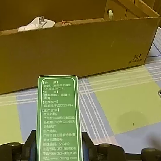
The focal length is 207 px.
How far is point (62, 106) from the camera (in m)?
0.140
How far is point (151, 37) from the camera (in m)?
0.392
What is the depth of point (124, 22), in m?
0.336
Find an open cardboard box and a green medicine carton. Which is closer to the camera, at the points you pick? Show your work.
Open cardboard box: pixel (66, 54), depth ≈ 34.9 cm
Green medicine carton: pixel (58, 128), depth ≈ 13.0 cm
Depths: 13.0 < 34.9
Closer to the camera: green medicine carton
